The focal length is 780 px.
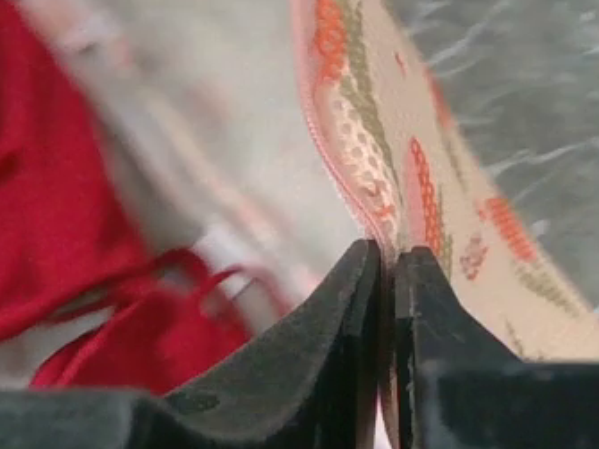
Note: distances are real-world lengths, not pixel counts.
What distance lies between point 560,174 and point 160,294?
135mm

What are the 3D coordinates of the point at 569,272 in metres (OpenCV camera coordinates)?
(0.091, 0.017, 0.253)

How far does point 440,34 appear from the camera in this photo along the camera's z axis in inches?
10.48

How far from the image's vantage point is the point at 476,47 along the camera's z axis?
26.3cm

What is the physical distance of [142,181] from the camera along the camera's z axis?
0.287 m

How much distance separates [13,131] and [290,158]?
9.0 cm

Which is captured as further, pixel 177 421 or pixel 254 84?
pixel 254 84

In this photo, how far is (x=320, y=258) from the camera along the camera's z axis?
273 millimetres

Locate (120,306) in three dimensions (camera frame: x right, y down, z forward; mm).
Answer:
(-53, 24, 248)

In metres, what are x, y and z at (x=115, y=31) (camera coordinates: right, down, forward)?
(-0.067, -0.072, 0.296)

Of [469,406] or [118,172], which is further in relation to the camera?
[118,172]

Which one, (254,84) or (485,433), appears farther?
(254,84)

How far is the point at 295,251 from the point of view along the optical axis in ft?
0.906

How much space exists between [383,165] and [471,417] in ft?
0.402

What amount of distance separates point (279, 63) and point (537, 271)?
0.382 feet

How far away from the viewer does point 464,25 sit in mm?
264

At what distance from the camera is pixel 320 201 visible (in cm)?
27.4

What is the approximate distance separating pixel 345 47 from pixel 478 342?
7.7cm

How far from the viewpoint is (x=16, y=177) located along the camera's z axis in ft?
0.875

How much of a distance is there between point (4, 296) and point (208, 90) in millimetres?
95

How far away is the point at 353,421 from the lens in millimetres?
108
